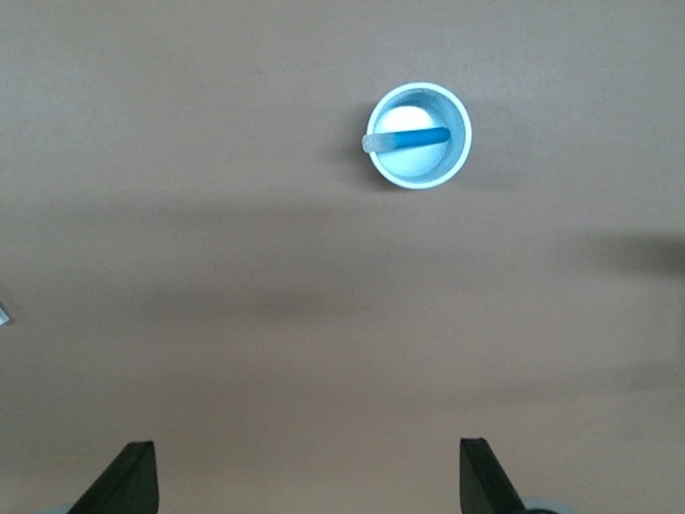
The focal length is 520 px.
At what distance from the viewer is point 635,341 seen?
56.6cm

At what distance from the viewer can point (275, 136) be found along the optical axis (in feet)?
1.788

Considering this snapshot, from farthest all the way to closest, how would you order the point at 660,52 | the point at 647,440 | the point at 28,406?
the point at 28,406
the point at 647,440
the point at 660,52

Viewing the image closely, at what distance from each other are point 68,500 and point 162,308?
303mm

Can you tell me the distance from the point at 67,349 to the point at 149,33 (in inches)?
14.79

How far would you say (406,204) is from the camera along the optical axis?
21.71 inches

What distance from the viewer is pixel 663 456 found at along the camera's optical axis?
59.3 cm

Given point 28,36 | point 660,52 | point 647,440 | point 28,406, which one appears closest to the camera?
point 660,52

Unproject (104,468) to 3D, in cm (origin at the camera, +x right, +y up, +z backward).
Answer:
(-30.2, -26.8, -64.6)

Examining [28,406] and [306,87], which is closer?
[306,87]

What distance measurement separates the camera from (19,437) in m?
0.645

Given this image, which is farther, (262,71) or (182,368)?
(182,368)

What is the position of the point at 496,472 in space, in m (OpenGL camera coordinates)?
(0.038, -0.053, -0.126)

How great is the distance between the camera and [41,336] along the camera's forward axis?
61.2 centimetres

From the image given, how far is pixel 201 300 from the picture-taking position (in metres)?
0.589

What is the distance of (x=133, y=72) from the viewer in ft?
1.773

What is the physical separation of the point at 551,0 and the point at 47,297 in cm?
63.5

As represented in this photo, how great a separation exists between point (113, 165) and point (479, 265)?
1.361ft

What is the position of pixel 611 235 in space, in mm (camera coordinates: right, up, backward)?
(285, 23, -544)

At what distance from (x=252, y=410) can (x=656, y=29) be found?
0.592 m

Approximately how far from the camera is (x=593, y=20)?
50.1 cm

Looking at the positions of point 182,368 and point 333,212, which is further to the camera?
point 182,368

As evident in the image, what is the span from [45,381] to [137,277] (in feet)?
0.609
